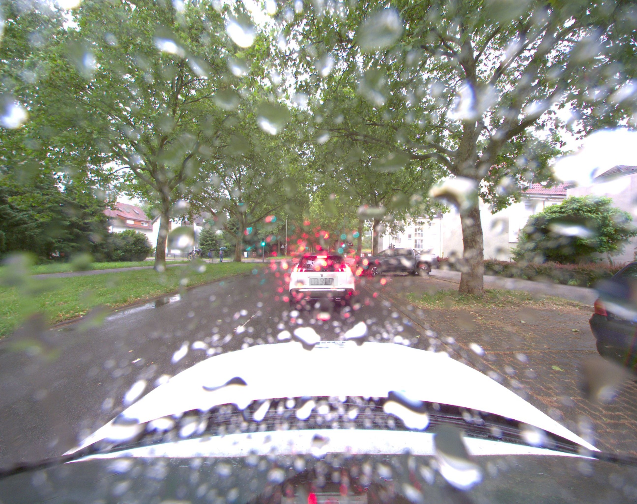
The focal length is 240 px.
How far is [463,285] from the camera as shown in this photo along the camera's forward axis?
24.2 feet

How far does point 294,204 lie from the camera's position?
29702mm

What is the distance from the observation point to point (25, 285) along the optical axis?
8.25 meters

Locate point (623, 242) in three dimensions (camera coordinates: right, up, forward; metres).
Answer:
(15.68, 0.44, 12.43)

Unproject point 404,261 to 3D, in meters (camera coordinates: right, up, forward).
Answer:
(5.18, -0.70, 15.17)

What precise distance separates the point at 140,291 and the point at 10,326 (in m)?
3.49

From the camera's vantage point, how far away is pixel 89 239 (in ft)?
80.5

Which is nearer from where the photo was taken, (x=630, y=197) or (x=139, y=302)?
(x=139, y=302)

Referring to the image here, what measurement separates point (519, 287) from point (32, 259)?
34224mm

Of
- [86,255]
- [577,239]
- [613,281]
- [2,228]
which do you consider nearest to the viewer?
[613,281]

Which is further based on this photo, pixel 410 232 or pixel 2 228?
pixel 410 232

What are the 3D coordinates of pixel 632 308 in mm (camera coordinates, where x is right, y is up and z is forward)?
(3625, -668, 2792)

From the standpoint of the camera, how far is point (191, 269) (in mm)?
15982

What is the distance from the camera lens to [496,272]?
50.0ft

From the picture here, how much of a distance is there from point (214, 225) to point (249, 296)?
47055 mm

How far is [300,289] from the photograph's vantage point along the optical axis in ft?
19.9

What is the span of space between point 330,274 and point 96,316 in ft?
19.4

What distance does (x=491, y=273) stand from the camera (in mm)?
15572

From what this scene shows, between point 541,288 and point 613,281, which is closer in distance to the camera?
point 613,281

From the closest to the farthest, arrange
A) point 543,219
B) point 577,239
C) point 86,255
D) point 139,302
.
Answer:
point 139,302
point 577,239
point 543,219
point 86,255

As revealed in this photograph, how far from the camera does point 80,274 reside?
12908 millimetres

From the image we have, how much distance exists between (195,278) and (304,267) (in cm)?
844

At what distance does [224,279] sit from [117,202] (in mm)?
12403
